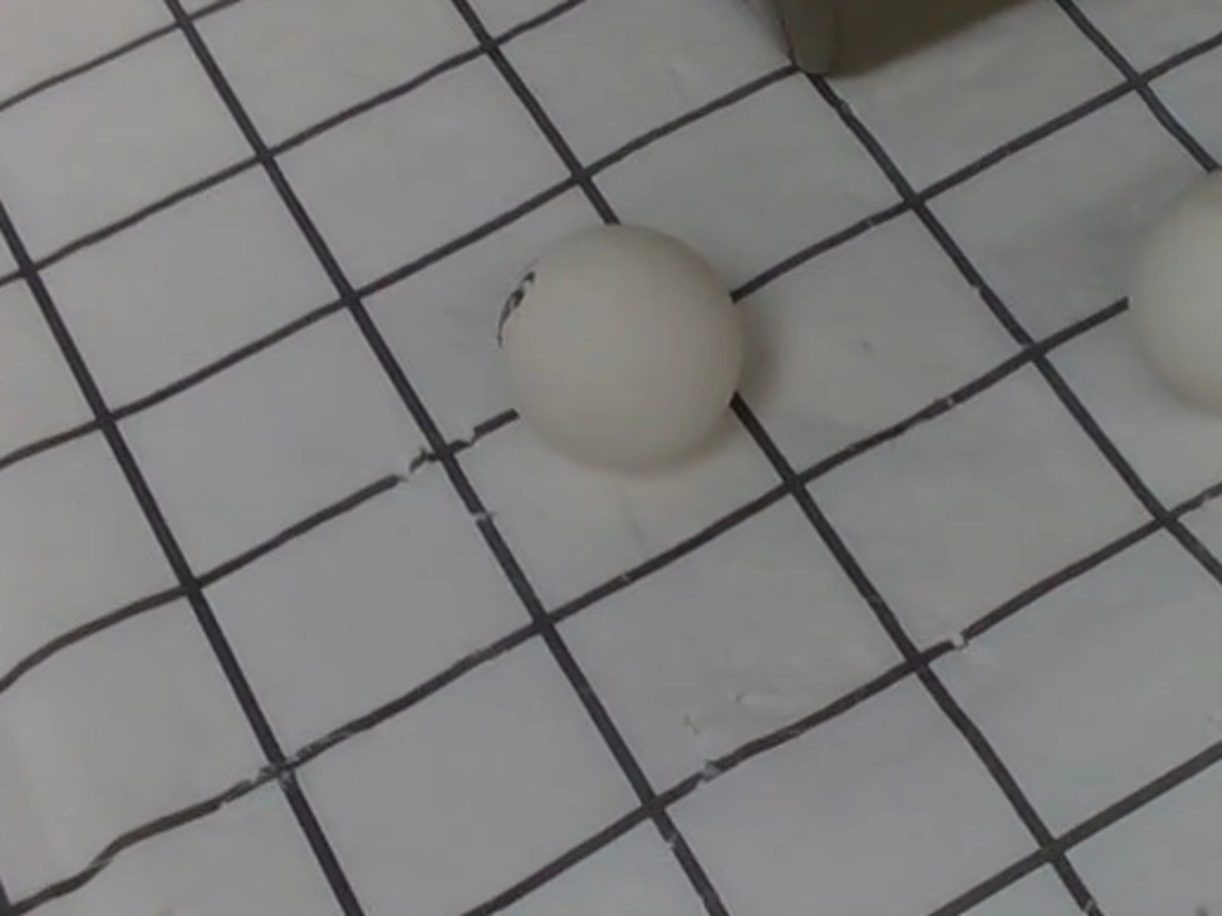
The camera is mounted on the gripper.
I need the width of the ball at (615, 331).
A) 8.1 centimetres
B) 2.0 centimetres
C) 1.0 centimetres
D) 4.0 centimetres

D)

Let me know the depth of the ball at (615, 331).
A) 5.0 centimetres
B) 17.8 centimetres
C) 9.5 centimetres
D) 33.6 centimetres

D)

